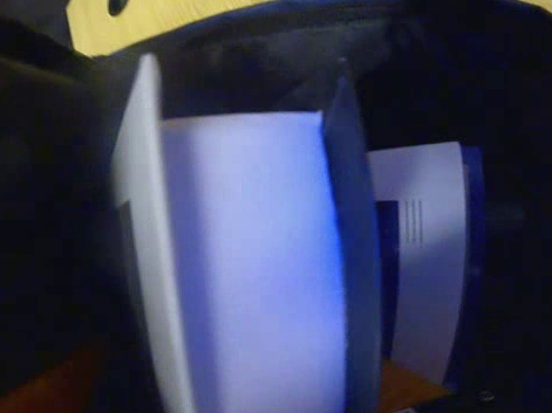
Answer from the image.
* **pixel [52, 21] depth from viewpoint:** 43 centimetres.
* **pixel [321, 183]-pixel [84, 9] closer to camera:** Pixel [321, 183].
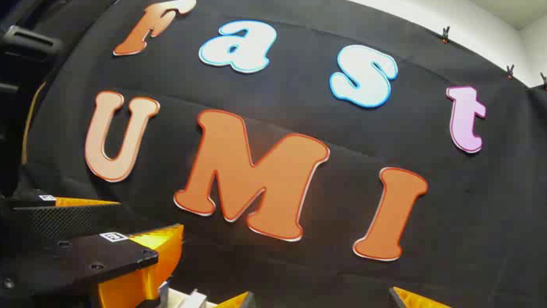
* **pixel [419, 54] depth from viewpoint:** 70 centimetres.
* **pixel [469, 44]-pixel [484, 177] closer to camera:** Pixel [484, 177].
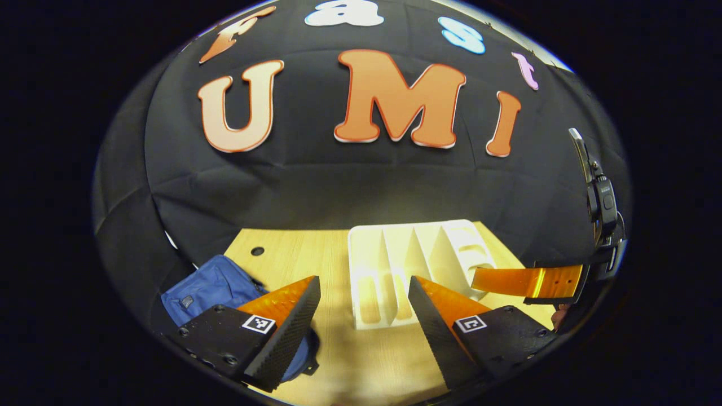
* **pixel [266, 164] depth from viewpoint:** 50 centimetres.
* **pixel [312, 79]-pixel [357, 160] closer to camera:** Pixel [312, 79].
